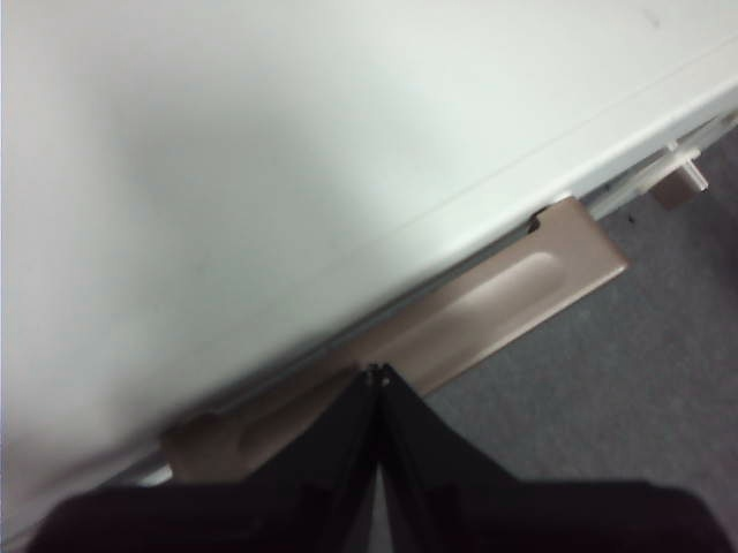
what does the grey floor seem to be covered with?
it looks like carpet.
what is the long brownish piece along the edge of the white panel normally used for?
pulling something open
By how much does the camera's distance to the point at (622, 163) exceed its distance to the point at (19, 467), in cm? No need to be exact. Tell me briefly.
Close to 3 cm.
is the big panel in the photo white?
yes, the big panel is white.
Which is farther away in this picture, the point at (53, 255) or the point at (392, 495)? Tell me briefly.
The point at (53, 255) is farther.
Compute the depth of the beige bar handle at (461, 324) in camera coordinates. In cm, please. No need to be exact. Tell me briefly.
Approximately 14 cm.
